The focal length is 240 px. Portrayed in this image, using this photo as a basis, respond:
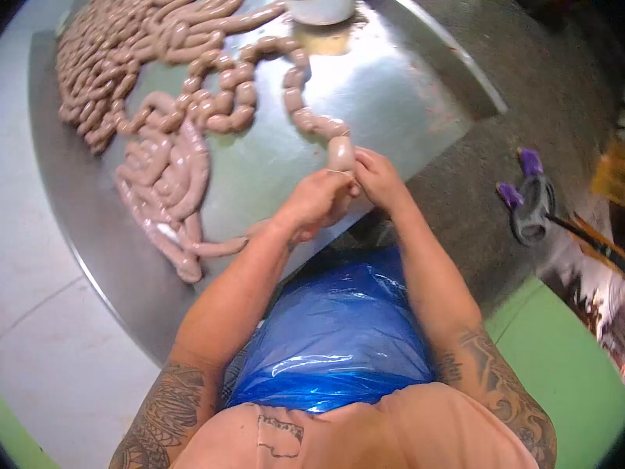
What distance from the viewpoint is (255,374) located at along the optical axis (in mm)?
228

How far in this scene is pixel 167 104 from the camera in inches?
17.84

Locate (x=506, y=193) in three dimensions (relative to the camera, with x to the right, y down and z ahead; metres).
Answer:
(1.163, -0.251, 1.069)

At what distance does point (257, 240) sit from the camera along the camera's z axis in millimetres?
300

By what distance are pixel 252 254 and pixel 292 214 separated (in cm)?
7.2

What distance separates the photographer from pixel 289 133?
1.509 feet

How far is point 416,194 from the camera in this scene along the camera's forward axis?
1.236 metres

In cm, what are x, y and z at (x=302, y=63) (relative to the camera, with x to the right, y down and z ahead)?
(-1.7, -33.1, 37.9)

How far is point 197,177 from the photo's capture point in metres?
0.500

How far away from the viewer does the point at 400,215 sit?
0.347m

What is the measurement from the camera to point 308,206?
30.0 centimetres

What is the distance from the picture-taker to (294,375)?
227 mm

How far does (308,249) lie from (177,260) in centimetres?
36.1

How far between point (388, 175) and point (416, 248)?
11.8cm

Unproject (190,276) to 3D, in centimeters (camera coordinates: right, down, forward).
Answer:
(-33.0, 11.2, 58.2)
